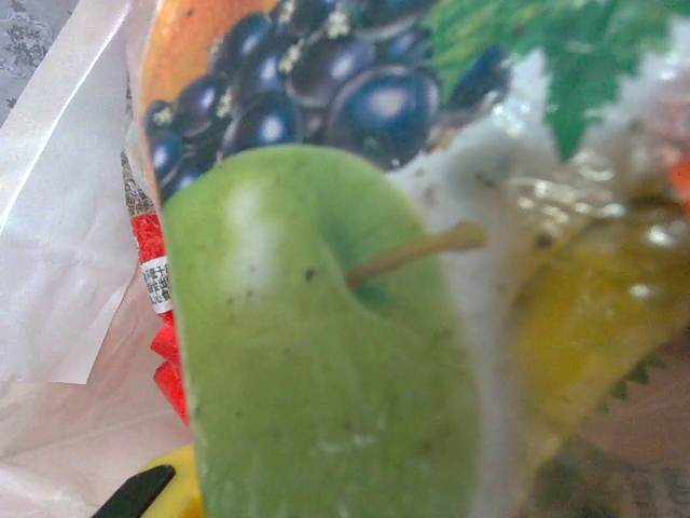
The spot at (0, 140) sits 11.5 centimetres from the camera.
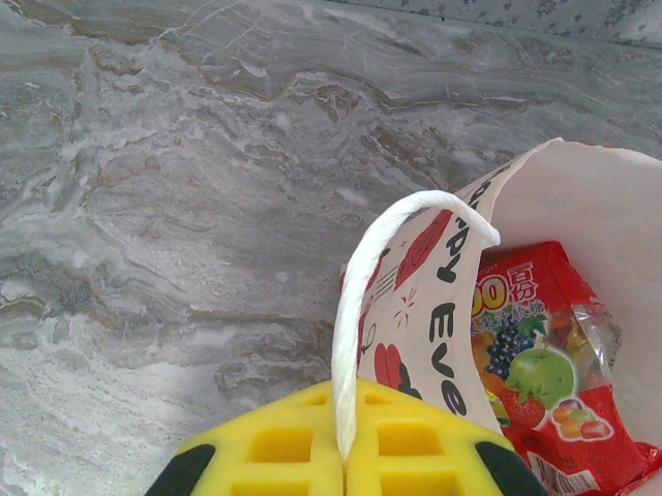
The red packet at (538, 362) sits 24.4 centimetres from the camera.
